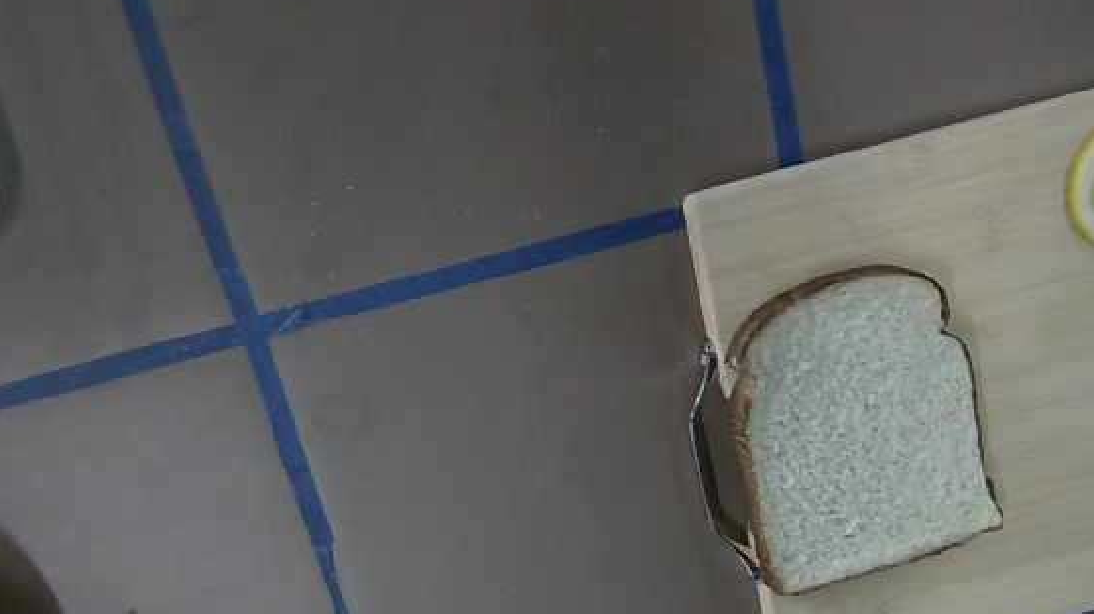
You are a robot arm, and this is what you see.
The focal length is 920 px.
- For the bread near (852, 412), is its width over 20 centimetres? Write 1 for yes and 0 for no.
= 0
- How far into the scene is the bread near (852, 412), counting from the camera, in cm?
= 38.7
